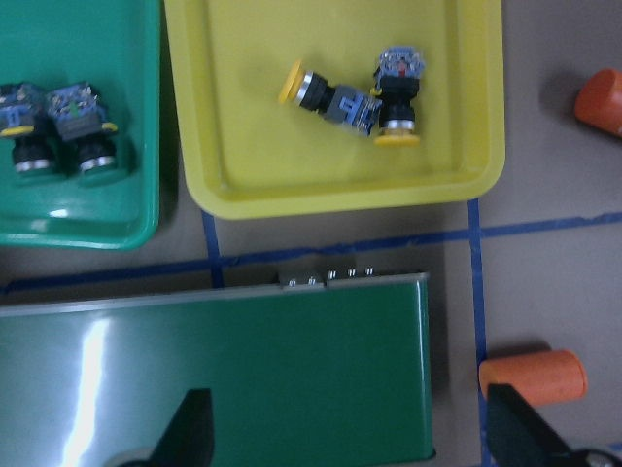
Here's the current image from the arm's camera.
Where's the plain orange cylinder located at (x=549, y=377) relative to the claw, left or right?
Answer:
right
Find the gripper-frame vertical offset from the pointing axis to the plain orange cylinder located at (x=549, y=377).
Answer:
101 millimeters down
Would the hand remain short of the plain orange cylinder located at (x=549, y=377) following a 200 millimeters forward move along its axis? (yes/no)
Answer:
yes
